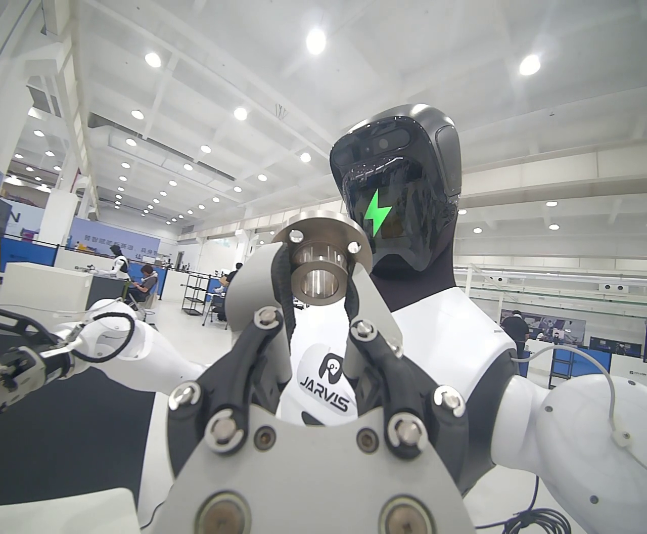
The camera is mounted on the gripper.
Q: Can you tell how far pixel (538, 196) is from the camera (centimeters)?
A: 524.1
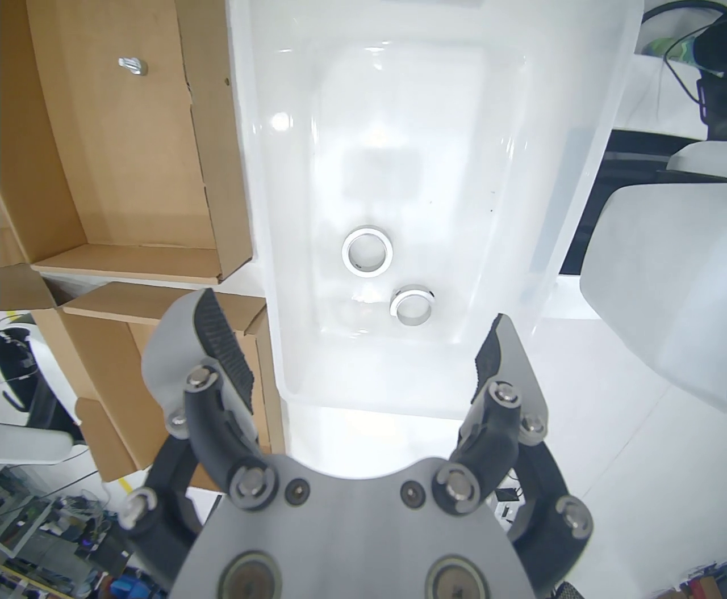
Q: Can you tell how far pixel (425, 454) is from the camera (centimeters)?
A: 41.4
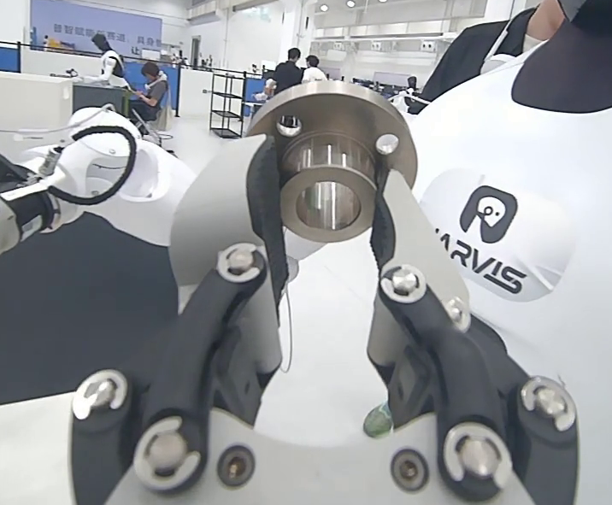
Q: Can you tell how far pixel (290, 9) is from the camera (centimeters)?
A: 663.3
